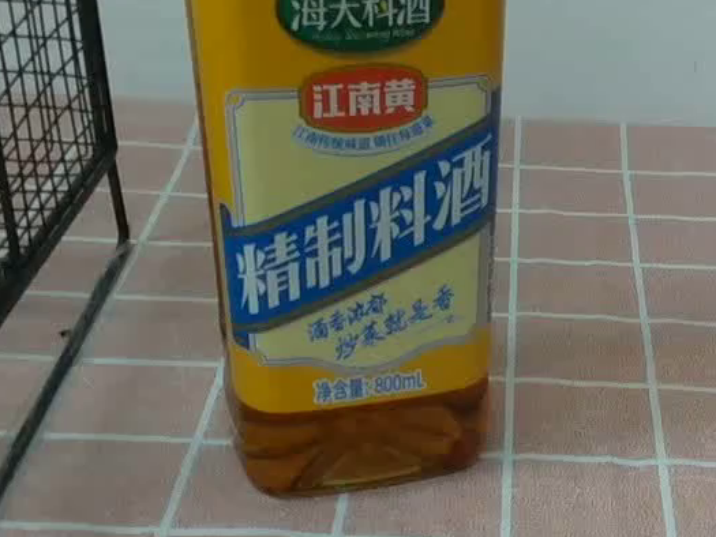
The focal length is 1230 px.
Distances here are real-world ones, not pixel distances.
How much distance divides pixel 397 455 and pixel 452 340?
2.07 inches

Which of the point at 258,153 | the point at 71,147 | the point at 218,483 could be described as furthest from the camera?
the point at 71,147

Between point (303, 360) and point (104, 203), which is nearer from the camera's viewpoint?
point (303, 360)

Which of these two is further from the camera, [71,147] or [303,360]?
[71,147]

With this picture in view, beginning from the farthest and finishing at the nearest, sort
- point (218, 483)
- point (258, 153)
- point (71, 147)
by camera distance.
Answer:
point (71, 147) → point (218, 483) → point (258, 153)

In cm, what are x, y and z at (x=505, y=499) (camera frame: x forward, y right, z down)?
(43.3, 5.2, 8.2)

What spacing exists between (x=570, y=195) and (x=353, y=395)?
264 millimetres

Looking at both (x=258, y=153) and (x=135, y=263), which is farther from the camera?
(x=135, y=263)

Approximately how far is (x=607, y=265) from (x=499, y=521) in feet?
0.606

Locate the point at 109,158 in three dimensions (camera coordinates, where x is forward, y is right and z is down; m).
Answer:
(0.567, -0.108, -0.048)

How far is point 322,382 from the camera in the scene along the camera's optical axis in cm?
39.8

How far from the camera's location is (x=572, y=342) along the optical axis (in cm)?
51.7

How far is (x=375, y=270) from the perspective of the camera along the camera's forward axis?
1.237 ft

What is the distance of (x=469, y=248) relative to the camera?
1.253 feet

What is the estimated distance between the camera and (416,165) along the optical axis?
0.360 m

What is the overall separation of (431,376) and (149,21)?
360mm

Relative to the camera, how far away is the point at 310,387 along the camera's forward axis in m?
0.398

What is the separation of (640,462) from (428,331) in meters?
0.110

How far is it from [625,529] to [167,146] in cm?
36.1

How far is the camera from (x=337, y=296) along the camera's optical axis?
38.0 cm

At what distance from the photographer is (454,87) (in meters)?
0.350

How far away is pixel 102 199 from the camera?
62.4 centimetres

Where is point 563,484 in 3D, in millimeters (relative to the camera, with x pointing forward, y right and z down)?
(438, 74, 78)
